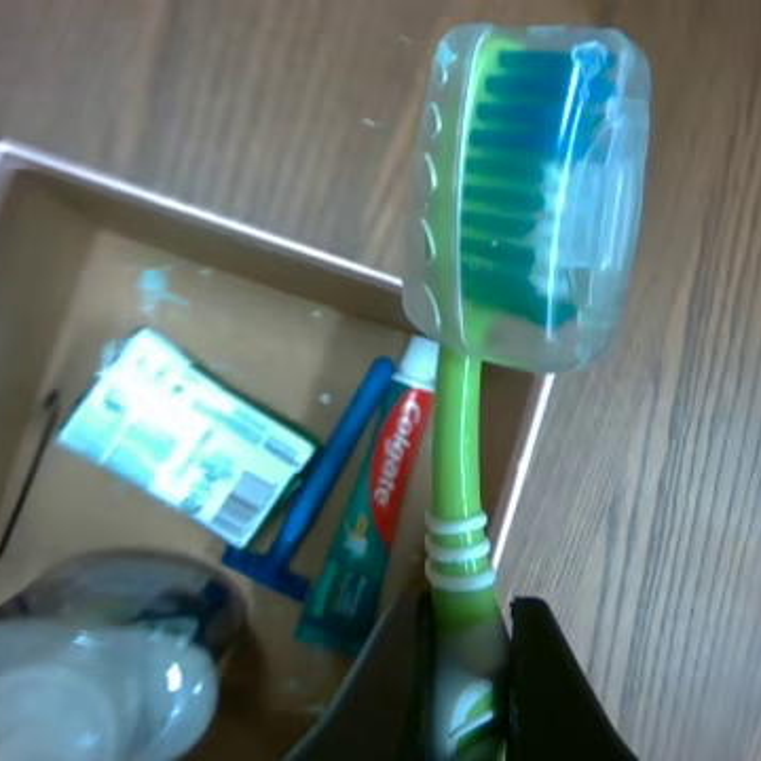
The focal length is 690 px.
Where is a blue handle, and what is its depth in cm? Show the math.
Pixel: (347, 432)
Opposite edges: (273, 565), (388, 360)
Size in the image = sqrt((388 - 273)^2 + (565 - 360)^2) = 235 px
Physical size ≈ 10.1 cm
Depth = focal length * physical size / size in the image = 690 * 10.1 / 235 = 29.7 cm
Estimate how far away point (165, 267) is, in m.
0.299
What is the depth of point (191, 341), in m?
0.301
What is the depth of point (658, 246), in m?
0.352
